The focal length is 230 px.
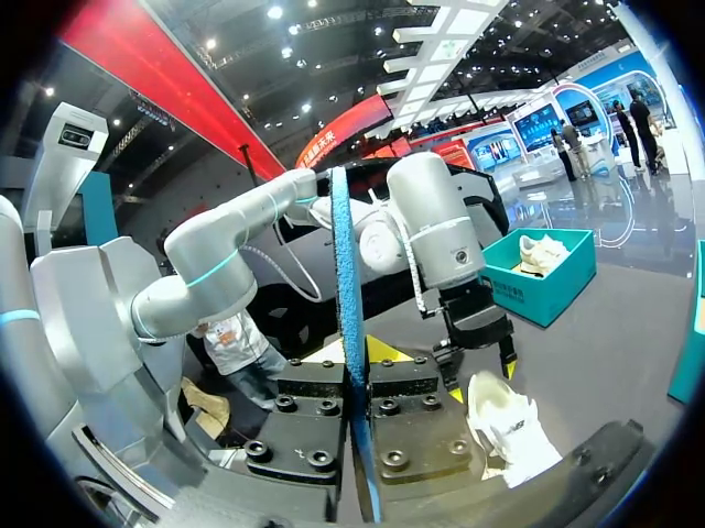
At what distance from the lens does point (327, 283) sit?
106.56 inches

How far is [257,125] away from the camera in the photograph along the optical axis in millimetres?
5065

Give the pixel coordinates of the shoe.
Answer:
(501, 419)

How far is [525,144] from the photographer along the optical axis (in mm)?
5291

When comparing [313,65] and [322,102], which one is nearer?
[313,65]

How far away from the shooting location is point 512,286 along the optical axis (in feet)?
1.712

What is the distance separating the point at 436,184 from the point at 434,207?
0.033m

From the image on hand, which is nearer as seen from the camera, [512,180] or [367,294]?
[367,294]

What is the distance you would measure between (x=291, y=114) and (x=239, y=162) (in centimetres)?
184.8

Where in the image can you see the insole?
(343,263)

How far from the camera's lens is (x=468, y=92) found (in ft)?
17.974

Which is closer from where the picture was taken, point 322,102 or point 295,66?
point 295,66

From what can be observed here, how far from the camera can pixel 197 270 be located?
325 mm

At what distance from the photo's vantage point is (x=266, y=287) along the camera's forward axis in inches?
104.57

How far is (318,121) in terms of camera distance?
5.740 metres

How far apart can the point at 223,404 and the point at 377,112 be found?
6.473m

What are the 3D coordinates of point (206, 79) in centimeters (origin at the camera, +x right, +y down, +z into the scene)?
(-313.3, -361.7, 304.8)

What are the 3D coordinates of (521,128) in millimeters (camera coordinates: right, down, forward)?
(5142, -3933, 5179)

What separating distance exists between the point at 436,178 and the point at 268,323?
2875 millimetres
